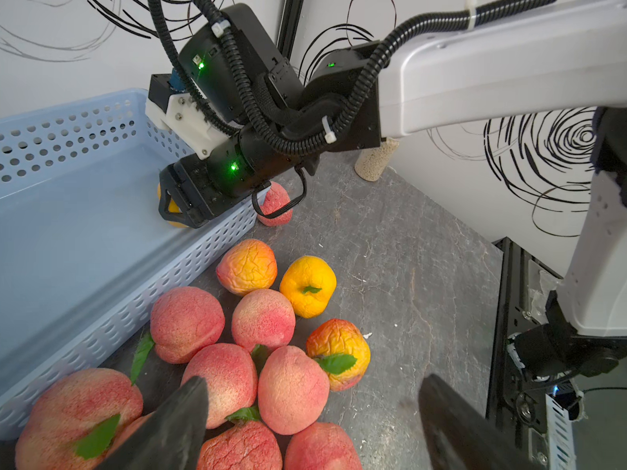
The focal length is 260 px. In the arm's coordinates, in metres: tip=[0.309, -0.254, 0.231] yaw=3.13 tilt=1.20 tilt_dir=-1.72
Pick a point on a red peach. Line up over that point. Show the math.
Red peach: at (187, 320)
Where the gripper would land: (245, 440)
Error right in the image ≈ -0.069 m
Error up in the image ≈ 0.082 m
Image right, in the arm's axes = (cos(yaw), sin(yaw)) = (cos(3.13), sin(3.13)) = (-1.000, 0.012)
Image up, in the arm's axes = (-sin(yaw), cos(yaw)) = (-0.012, -1.000)
Move = error right · image right + error up · image up = -0.069 · (-1.000, 0.012) + 0.082 · (-0.012, -1.000) = (0.068, -0.083) m
Target = tip + move = (0.309, -0.254) + (0.068, -0.083) = (0.377, -0.337) m
Distance to move = √(0.068² + (-0.083)²) = 0.107 m
Lined up already (within 0.02 m)? 0.107 ≥ 0.02, so no
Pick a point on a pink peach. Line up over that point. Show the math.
Pink peach: at (263, 320)
Where the gripper would land: (245, 440)
Error right in the image ≈ 0.001 m
Error up in the image ≈ 0.091 m
Image right, in the arm's axes = (cos(yaw), sin(yaw)) = (cos(3.13), sin(3.13)) = (-1.000, 0.012)
Image up, in the arm's axes = (-sin(yaw), cos(yaw)) = (-0.012, -1.000)
Move = error right · image right + error up · image up = 0.001 · (-1.000, 0.012) + 0.091 · (-0.012, -1.000) = (-0.002, -0.091) m
Target = tip + move = (0.309, -0.254) + (-0.002, -0.091) = (0.307, -0.345) m
Distance to move = √((-0.002)² + (-0.091)²) = 0.091 m
Lined up already (within 0.02 m)? 0.091 ≥ 0.02, so no
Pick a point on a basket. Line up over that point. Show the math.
Basket: at (62, 253)
Where the gripper would land: (245, 440)
Error right in the image ≈ -0.229 m
Error up in the image ≈ 0.161 m
Image right, in the arm's axes = (cos(yaw), sin(yaw)) = (cos(3.13), sin(3.13)) = (-1.000, 0.012)
Image up, in the arm's axes = (-sin(yaw), cos(yaw)) = (-0.012, -1.000)
Move = error right · image right + error up · image up = -0.229 · (-1.000, 0.012) + 0.161 · (-0.012, -1.000) = (0.227, -0.164) m
Target = tip + move = (0.309, -0.254) + (0.227, -0.164) = (0.536, -0.418) m
Distance to move = √(0.227² + (-0.164)²) = 0.280 m
Lined up already (within 0.02 m)? 0.280 ≥ 0.02, so no
